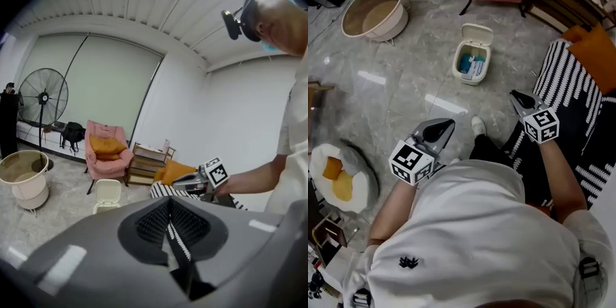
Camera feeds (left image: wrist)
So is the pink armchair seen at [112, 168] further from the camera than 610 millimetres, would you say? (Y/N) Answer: Y
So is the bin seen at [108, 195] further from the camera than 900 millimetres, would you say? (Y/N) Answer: N
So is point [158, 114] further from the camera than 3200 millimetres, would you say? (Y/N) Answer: N
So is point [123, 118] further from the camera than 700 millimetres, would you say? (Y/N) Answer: Y
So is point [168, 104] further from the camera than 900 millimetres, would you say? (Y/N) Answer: Y
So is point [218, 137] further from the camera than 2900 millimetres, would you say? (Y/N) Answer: N
